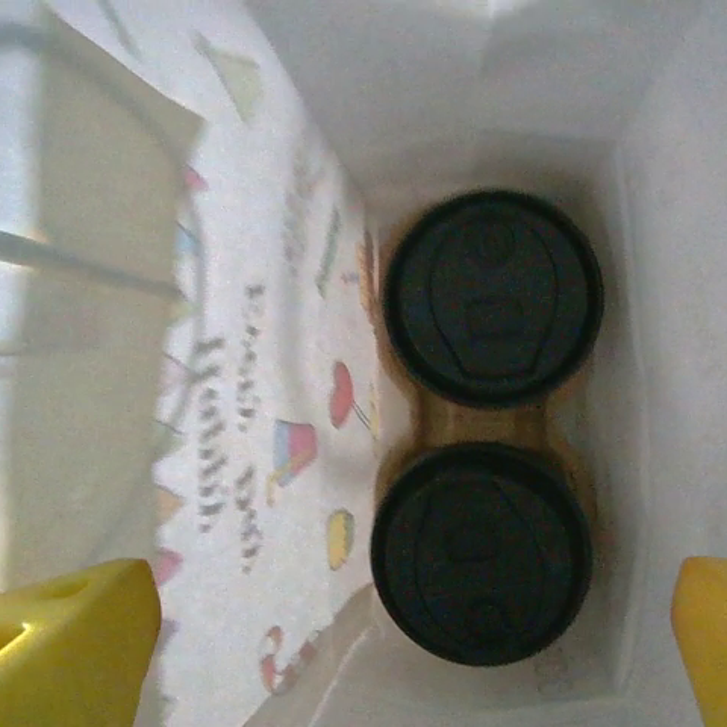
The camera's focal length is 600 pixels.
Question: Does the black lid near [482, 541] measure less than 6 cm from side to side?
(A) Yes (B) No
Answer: (B) No

